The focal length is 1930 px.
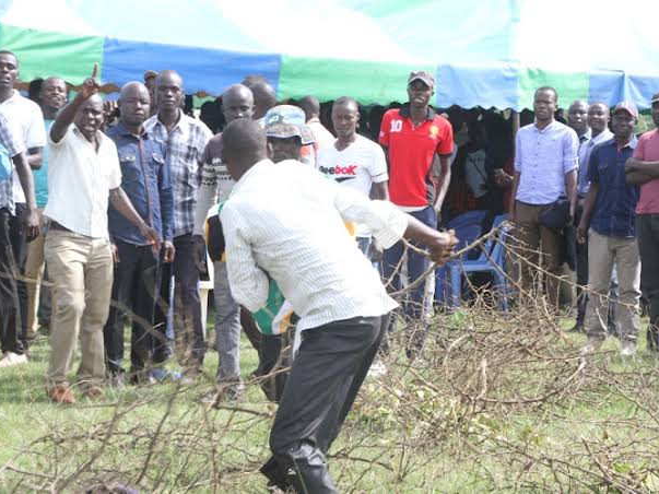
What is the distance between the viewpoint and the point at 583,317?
56.0 feet

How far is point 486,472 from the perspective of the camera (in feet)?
27.1

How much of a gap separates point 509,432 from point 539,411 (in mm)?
554

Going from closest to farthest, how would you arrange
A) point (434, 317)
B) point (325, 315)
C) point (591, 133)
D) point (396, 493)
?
1. point (325, 315)
2. point (396, 493)
3. point (434, 317)
4. point (591, 133)

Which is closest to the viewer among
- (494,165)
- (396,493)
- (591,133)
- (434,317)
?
(396,493)

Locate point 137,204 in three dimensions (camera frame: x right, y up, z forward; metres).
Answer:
(-1.23, 0.27, 12.33)

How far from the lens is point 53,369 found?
1122 centimetres

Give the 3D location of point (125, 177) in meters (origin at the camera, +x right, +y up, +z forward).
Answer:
(-1.30, 0.44, 12.35)

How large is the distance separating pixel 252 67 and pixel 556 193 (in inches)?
111

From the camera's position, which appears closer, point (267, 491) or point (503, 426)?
point (267, 491)

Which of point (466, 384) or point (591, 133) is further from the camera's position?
point (591, 133)

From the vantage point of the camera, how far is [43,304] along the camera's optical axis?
15426mm

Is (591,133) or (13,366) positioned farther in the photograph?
(591,133)

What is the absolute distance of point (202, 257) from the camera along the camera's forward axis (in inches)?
473

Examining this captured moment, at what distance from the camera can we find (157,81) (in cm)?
1292

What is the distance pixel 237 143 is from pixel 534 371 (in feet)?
12.4

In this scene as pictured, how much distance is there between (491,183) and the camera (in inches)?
814

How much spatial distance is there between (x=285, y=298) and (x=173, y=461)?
46.0 inches

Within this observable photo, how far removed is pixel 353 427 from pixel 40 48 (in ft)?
21.3

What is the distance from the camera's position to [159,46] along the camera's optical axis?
16061 mm

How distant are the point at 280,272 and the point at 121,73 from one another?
9.12 m

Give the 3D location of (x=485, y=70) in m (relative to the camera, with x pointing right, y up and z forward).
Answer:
(1.43, 1.61, 17.66)

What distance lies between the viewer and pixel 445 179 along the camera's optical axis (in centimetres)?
1537
